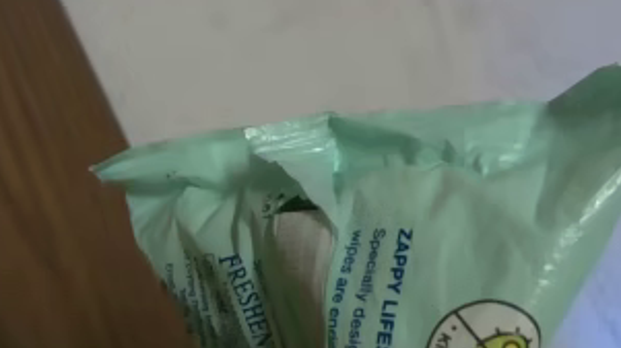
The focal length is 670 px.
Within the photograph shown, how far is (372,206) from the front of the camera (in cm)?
7.6

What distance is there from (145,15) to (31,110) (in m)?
0.062

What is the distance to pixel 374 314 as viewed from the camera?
0.239 ft

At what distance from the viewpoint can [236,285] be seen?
9.3 centimetres

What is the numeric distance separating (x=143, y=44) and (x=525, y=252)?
23.8 cm

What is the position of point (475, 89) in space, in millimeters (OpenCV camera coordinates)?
(59, -30, 235)

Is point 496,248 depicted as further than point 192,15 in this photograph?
No

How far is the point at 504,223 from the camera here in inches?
2.80

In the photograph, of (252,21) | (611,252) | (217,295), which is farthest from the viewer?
(252,21)

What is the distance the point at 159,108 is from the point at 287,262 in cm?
20.5

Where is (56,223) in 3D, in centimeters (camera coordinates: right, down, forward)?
(-8.1, 1.7, 22.8)

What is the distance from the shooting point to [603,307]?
220 mm

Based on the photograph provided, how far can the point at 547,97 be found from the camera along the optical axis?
0.226 metres

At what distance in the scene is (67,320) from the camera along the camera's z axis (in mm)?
210

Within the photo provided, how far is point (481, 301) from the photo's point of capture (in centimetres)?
6.9

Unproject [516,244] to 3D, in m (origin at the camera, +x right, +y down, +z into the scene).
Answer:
(0.022, 0.008, 0.070)

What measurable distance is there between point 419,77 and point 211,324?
0.539 ft

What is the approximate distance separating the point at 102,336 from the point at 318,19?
0.442 feet

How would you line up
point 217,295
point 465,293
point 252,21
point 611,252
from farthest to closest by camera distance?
point 252,21 > point 611,252 > point 217,295 > point 465,293

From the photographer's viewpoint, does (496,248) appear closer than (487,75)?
Yes

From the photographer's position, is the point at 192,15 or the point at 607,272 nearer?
the point at 607,272

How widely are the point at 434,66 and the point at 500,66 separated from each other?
2.3cm

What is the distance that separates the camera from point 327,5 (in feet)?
0.835
